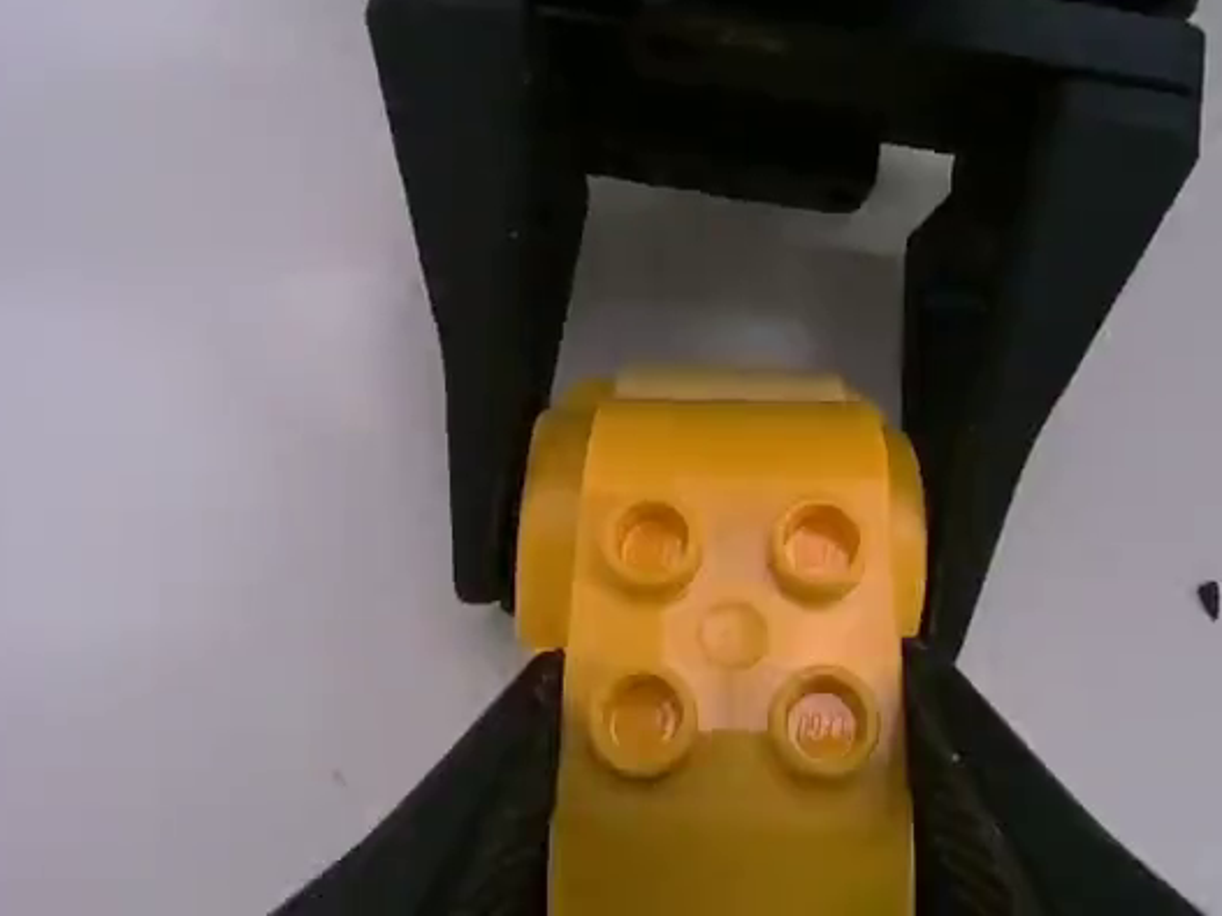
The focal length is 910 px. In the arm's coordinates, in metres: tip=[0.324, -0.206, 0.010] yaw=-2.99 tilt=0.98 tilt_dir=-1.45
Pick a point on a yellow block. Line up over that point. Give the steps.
Yellow block: at (719, 550)
Spot straight below the gripper: (736, 696)
Offset right in the picture ≈ -0.001 m
Offset up in the picture ≈ 0.011 m
Picture right, in the arm's axes = (cos(yaw), sin(yaw)) = (cos(-2.99), sin(-2.99)) = (-0.989, -0.151)
Picture up, in the arm's axes = (-sin(yaw), cos(yaw)) = (0.151, -0.989)
Move = offset right * picture right + offset up * picture up = -0.001 * (-0.989, -0.151) + 0.011 * (0.151, -0.989) = (0.003, -0.011) m
Goal = tip + move = (0.324, -0.206) + (0.003, -0.011) = (0.327, -0.217) m
Distance to move = sqrt(0.003^2 + (-0.011)^2) = 0.011 m
Lined up already (within 0.02 m)? 0.011 < 0.02, so yes
